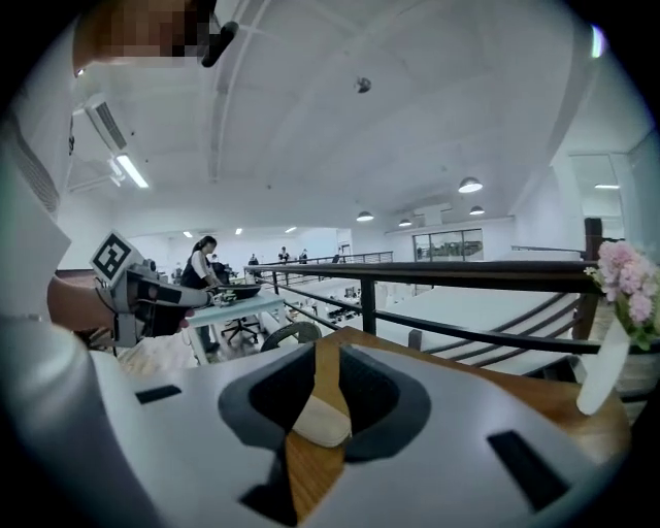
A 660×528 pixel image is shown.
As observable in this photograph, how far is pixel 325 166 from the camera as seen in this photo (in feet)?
11.090

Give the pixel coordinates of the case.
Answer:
(322, 422)

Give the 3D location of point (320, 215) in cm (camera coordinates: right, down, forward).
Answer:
(-25.6, -154.9, 450.8)

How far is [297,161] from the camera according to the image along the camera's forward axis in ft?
10.158

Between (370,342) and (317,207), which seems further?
(317,207)

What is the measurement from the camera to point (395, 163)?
3.227m

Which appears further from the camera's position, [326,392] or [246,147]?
[246,147]

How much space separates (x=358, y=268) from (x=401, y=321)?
299mm

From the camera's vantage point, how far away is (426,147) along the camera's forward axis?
2559 millimetres

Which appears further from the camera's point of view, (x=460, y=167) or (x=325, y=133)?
(x=460, y=167)

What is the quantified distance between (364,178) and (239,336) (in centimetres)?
459.4

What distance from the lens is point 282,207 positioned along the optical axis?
3.897 metres

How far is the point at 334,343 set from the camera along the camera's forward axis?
0.556m

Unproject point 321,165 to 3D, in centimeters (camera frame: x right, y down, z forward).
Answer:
(-18.0, -241.8, 333.3)

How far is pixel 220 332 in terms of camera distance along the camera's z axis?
6.803 feet

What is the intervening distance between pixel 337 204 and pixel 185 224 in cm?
417.6

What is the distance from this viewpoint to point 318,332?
32.10 inches

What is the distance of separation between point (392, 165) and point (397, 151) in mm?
505
